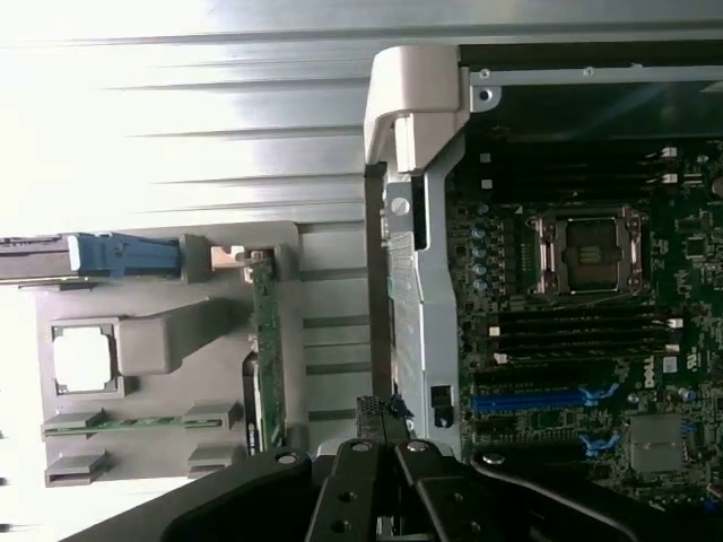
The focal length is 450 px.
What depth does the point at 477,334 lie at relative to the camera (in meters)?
0.36

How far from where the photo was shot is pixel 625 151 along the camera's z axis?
357 mm

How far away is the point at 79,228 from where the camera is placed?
368mm

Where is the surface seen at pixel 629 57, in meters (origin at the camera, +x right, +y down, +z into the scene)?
(0.128, -0.104, 0.209)

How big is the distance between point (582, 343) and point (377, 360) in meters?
0.17

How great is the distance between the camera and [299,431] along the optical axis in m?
0.37

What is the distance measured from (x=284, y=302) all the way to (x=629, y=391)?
0.30 meters

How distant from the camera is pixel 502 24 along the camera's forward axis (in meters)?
0.37

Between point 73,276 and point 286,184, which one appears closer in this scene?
point 73,276

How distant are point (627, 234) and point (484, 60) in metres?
0.23

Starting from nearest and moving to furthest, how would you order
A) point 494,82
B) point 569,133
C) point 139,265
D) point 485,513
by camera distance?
point 485,513, point 494,82, point 139,265, point 569,133

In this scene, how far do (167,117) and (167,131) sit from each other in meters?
0.01

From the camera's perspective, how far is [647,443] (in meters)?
0.36

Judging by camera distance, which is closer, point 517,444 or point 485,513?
point 485,513

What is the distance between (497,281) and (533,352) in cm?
6.4

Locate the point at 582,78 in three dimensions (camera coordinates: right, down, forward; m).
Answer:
(0.105, -0.094, 0.209)

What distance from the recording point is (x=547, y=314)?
0.36 meters

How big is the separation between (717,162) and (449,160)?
0.29m

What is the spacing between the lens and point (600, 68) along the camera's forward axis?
0.684 ft

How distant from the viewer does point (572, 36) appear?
37.1 centimetres

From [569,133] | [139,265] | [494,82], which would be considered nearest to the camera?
[494,82]

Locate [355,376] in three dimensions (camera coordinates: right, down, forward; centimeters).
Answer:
(-0.5, 8.5, 37.7)

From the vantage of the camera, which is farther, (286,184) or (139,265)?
(286,184)
